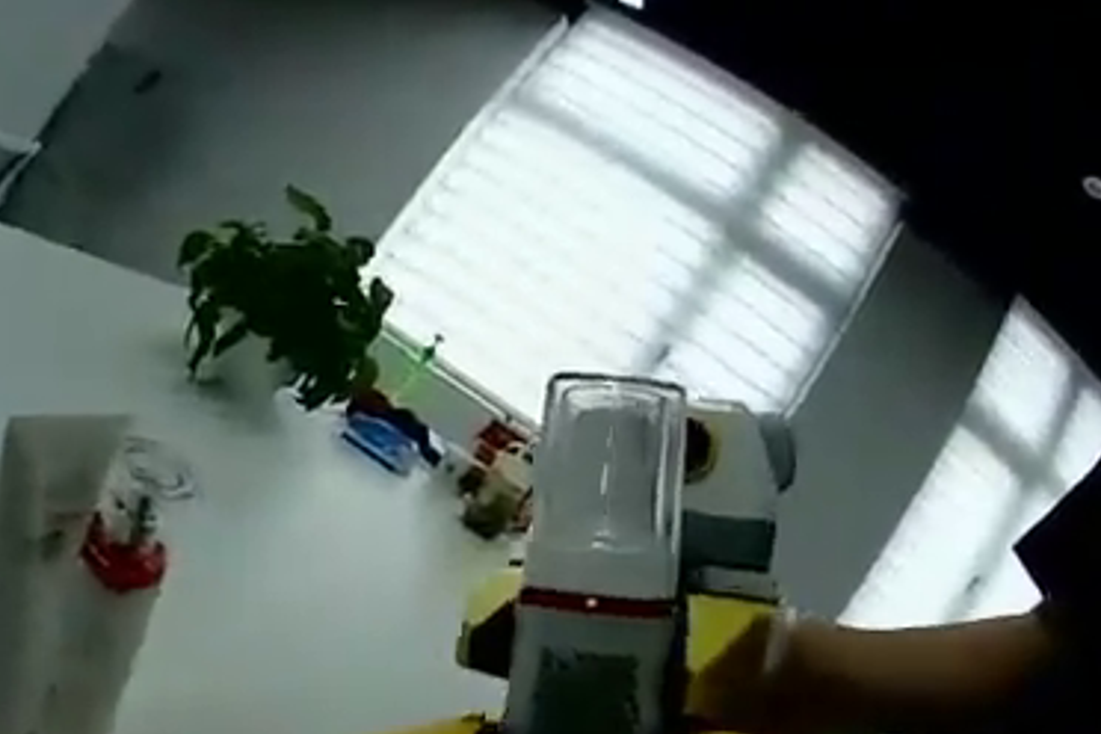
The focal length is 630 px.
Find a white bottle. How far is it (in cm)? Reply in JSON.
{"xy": [587, 729], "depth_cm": 10.2}
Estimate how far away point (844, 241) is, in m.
2.379
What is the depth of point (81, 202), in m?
2.327
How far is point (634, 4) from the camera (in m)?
2.103
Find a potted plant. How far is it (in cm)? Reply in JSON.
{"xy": [291, 294], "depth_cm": 83.3}
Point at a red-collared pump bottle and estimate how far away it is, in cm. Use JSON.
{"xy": [110, 625], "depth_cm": 19.8}
